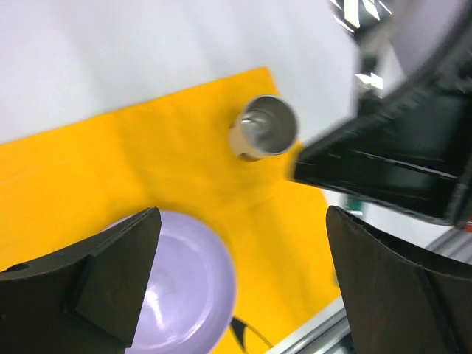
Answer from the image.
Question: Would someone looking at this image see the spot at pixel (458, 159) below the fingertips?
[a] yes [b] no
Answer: [b] no

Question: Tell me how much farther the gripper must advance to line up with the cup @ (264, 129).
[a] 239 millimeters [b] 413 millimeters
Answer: [a] 239 millimeters

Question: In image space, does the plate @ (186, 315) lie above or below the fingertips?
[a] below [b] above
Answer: [a] below

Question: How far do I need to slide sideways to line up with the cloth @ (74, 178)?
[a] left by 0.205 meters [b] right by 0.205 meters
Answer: [a] left by 0.205 meters

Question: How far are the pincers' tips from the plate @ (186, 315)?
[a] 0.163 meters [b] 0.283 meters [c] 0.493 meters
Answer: [b] 0.283 meters

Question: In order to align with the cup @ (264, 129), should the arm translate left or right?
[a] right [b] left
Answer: [a] right

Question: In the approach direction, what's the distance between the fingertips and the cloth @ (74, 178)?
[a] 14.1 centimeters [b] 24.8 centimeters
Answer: [a] 14.1 centimeters

